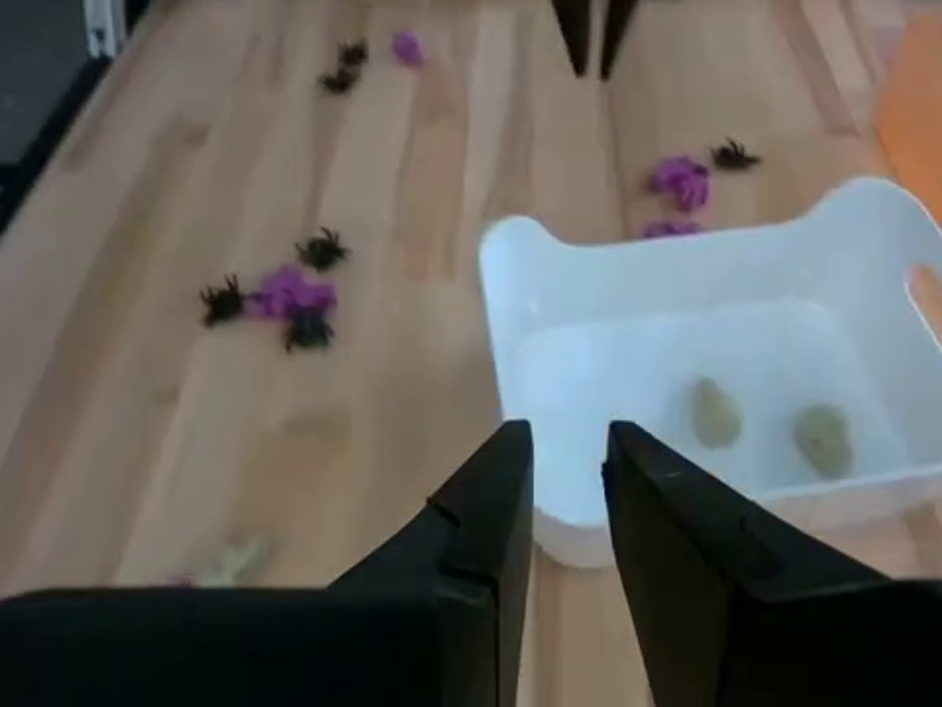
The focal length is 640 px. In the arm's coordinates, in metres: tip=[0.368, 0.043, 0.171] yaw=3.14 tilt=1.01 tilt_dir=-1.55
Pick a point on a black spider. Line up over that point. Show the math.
Black spider: pixel (322, 252)
Where the gripper would land: (567, 670)
Error right in the picture ≈ -0.130 m
Error up in the picture ≈ 0.215 m
Picture right, in the arm's axes = (cos(yaw), sin(yaw)) = (cos(3.14), sin(3.14)) = (-1.000, 0.002)
Picture up, in the arm's axes = (-sin(yaw), cos(yaw)) = (-0.002, -1.000)
Move = error right × picture right + error up × picture up = -0.130 × (-1.000, 0.002) + 0.215 × (-0.002, -1.000) = (0.130, -0.215) m
Goal = tip + move = (0.368, 0.043) + (0.130, -0.215) = (0.498, -0.172) m
Distance to move = √(0.130² + (-0.215)²) = 0.251 m
Lined up to begin with (within 0.02 m)? 0.251 ≥ 0.02, so no
